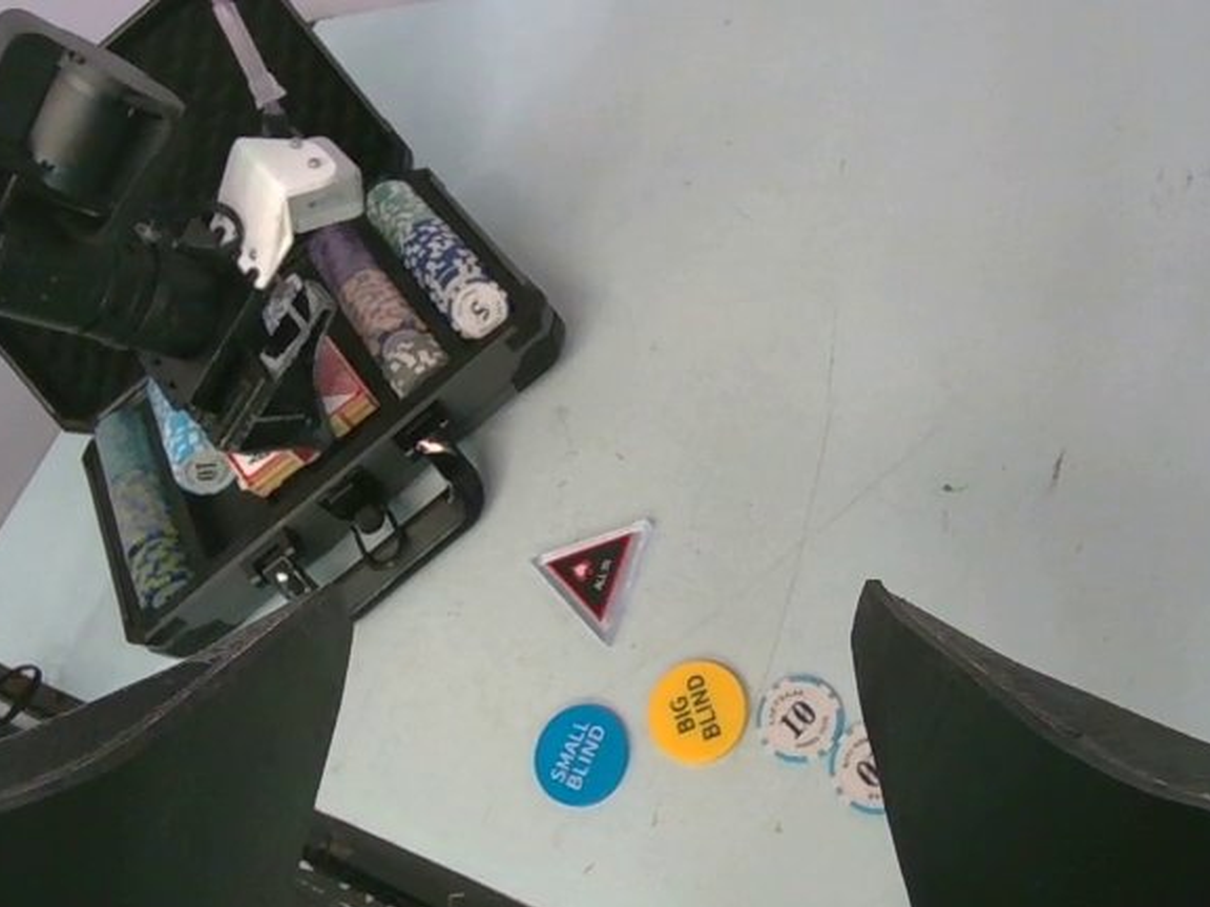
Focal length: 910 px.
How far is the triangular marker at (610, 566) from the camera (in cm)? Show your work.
Physical size ≈ 6.0 cm
Edge pixels: (570, 603), (651, 530)
Size in the image = √((651 − 570)² + (603 − 530)²) = 109 px
Depth = focal length × physical size / size in the image = 910 × 6.0 / 109 = 50.1 cm
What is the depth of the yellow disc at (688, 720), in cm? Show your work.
Physical size ≈ 5.0 cm
Edge pixels: (662, 747), (735, 675)
Size in the image = √((735 − 662)² + (747 − 675)²) = 103 px
Depth = focal length × physical size / size in the image = 910 × 5.0 / 103 = 44.2 cm
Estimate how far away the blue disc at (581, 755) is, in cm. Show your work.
Physical size ≈ 4.9 cm
Edge pixels: (581, 704), (581, 805)
Size in the image = 805 − 704 = 101 px
Depth = focal length × physical size / size in the image = 910 × 4.9 / 101 = 44.1 cm
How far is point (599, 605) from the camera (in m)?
0.491
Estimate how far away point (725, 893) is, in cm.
40.1
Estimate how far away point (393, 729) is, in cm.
51.1
